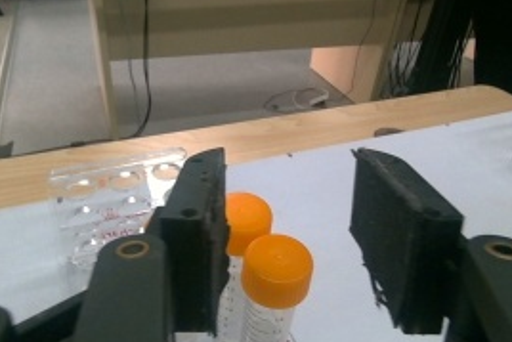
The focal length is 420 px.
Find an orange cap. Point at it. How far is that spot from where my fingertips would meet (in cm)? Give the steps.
Where the fingertips would meet: pixel (284, 185), depth ≈ 11.2 cm
Orange cap: pixel (277, 262), depth ≈ 11.7 cm
Ahead = object depth - fingertip depth = 11.7 - 11.2 = 0.5 cm
Right of the fingertips ≈ -0.1 cm
Down from the fingertips ≈ 2.2 cm
Straight-line distance = √(ahead² + right² + down²) = √(0.5² + (-0.1)² + 2.2²) = 2.3 cm
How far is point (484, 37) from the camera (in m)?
1.314
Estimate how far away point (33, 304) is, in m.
0.242
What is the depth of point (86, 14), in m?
2.892
